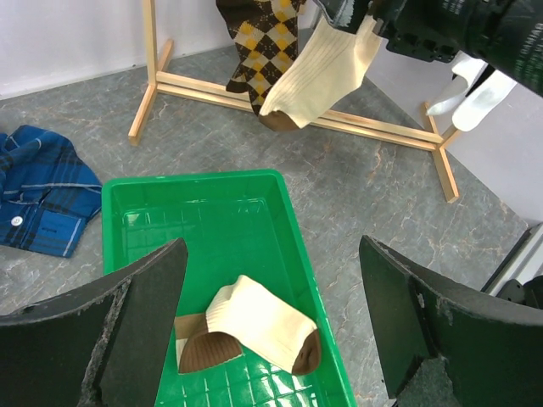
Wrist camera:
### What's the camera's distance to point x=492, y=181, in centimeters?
Roughly 73.3 cm.

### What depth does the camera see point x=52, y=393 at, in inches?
Roughly 2.5 in.

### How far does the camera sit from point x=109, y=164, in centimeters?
Roughly 51.1 cm.

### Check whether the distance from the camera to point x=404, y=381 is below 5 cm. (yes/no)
No.

